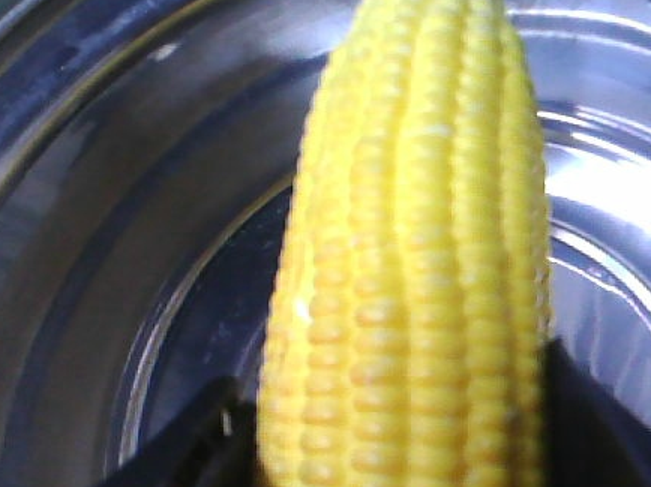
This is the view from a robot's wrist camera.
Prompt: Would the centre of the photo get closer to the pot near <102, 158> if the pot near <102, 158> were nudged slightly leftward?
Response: no

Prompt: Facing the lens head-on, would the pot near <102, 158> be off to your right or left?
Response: right

